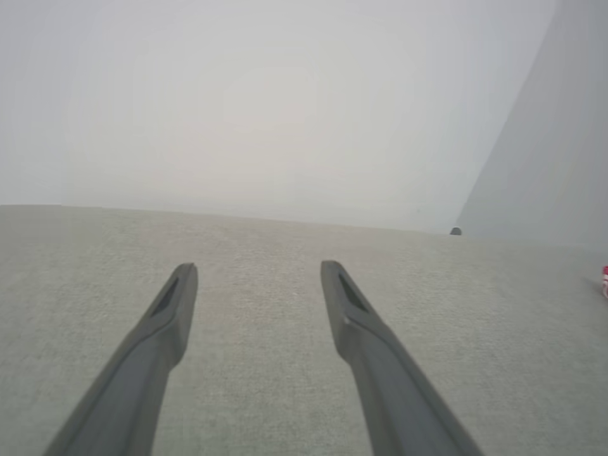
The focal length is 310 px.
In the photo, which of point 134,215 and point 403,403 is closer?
point 403,403

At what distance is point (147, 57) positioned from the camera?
1.517ft

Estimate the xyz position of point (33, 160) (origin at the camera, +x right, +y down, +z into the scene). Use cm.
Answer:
(-49.4, -12.3, 49.0)

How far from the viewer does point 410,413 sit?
2.37 inches

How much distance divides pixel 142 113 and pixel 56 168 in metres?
0.20

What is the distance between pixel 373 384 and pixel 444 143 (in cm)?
68.4

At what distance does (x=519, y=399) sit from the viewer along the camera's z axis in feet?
0.82

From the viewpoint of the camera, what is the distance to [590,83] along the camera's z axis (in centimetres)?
58.9

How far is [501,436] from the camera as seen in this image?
0.22m

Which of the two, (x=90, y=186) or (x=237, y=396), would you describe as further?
(x=90, y=186)

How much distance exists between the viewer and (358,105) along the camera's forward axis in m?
0.58

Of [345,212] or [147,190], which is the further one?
[345,212]

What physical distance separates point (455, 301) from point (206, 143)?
0.47 metres

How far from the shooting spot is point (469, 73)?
593 millimetres

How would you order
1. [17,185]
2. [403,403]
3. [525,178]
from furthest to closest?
[525,178], [17,185], [403,403]

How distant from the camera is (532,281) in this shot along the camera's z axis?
1.337ft

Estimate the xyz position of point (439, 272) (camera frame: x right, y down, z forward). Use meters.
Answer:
(0.155, 0.050, 0.381)

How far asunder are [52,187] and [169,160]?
23.0 cm

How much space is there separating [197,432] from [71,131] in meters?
0.55

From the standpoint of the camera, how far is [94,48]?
1.431ft

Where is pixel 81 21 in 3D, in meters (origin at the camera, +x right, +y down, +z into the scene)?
(-0.342, -0.321, 0.412)

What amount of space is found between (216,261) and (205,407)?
154mm

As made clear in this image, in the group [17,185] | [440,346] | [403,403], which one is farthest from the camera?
[17,185]
